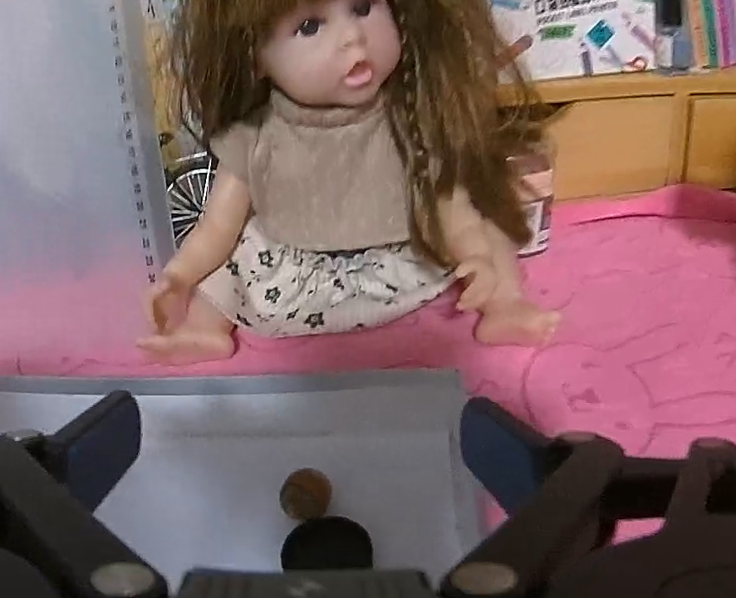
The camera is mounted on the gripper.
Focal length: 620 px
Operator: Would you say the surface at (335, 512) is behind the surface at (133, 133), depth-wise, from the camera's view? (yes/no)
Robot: no
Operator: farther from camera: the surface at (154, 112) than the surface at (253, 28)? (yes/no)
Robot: yes
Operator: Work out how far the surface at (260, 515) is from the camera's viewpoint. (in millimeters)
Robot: 232
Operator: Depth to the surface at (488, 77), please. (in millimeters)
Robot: 297
